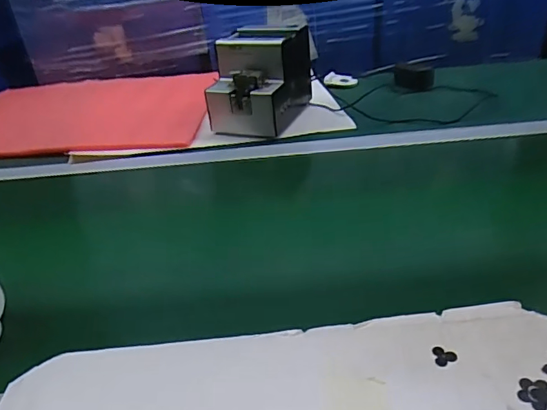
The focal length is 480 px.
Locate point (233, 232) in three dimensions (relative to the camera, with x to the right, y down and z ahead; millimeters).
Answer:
(-111, 76, 1320)

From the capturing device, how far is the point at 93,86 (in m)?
1.120

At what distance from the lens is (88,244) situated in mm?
1181

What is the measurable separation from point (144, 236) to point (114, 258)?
0.308 ft

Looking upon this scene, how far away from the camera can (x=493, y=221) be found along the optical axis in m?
1.129

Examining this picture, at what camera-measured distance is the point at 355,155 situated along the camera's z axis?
4.157 ft

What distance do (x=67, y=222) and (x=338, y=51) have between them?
30.23 inches

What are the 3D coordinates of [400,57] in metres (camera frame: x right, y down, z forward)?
(0.315, -0.367, 1.185)

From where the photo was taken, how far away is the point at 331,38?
112.2cm

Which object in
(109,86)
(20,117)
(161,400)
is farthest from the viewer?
(109,86)

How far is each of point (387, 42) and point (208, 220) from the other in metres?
0.645

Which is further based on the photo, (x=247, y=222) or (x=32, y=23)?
(x=247, y=222)

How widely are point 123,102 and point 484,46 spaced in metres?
0.870

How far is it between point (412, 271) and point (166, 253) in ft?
2.139

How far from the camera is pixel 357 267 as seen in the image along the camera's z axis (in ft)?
4.277

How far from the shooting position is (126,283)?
1.238 metres

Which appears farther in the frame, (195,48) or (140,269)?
(140,269)

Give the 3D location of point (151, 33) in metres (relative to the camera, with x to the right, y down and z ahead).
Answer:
(-0.282, -0.395, 1.101)

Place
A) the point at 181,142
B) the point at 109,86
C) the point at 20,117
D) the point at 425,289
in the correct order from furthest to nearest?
the point at 425,289 > the point at 109,86 > the point at 20,117 > the point at 181,142

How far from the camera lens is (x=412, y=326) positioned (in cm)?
41.5

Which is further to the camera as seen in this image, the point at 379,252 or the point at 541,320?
the point at 379,252

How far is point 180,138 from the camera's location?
0.798 metres

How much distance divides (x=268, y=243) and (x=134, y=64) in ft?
1.898
